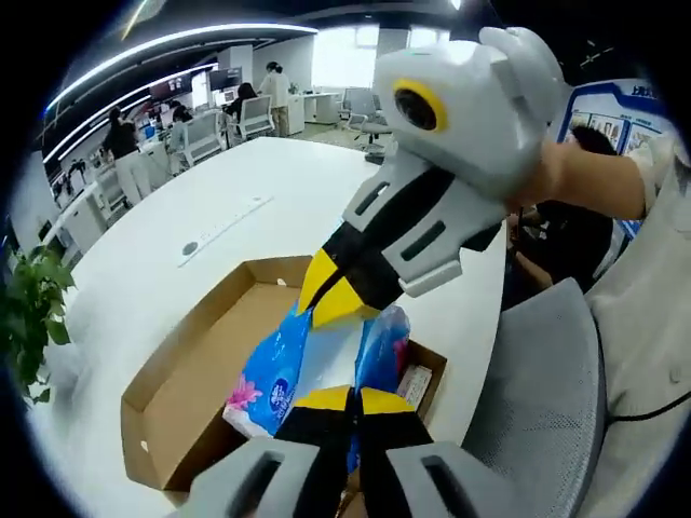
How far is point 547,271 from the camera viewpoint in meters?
0.666

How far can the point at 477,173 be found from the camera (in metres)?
0.079

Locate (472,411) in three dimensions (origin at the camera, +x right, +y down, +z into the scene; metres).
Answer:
(0.157, 0.175, 0.240)

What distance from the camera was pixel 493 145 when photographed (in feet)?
0.203

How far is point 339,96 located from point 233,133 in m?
2.333

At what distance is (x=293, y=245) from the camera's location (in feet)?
1.363

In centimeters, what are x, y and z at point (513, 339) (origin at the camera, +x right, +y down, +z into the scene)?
(26.0, 9.6, 30.1)

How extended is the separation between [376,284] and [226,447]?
0.763ft

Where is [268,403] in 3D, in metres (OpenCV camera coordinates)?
(-0.050, 0.070, 0.110)

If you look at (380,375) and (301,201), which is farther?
(301,201)

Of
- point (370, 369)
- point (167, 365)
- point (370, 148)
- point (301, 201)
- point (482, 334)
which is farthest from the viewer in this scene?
point (370, 148)

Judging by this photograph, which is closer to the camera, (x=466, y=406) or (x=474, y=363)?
(x=466, y=406)

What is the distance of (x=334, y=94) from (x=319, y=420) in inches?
188.31

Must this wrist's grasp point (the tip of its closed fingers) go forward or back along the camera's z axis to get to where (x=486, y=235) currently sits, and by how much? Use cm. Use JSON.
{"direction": "back", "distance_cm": 2.5}

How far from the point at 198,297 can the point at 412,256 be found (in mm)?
372

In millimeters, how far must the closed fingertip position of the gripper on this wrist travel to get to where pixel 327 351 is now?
17

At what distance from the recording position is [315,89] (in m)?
3.304

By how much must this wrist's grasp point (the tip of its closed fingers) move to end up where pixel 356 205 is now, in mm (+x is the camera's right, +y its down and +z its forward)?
(3, -95, 6)

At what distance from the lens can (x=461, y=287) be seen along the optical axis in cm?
37.6

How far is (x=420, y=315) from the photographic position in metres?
0.336

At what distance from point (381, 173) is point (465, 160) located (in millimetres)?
59

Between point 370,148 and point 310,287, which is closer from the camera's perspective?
point 310,287

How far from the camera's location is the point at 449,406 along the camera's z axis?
0.247m

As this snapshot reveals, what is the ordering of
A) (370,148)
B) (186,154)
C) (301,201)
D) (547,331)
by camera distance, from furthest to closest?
(370,148), (186,154), (301,201), (547,331)

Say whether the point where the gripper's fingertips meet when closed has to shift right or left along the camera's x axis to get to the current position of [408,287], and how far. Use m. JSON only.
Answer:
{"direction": "right", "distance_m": 0.027}

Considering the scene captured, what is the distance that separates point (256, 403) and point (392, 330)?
9.6cm

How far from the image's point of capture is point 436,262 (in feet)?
0.328
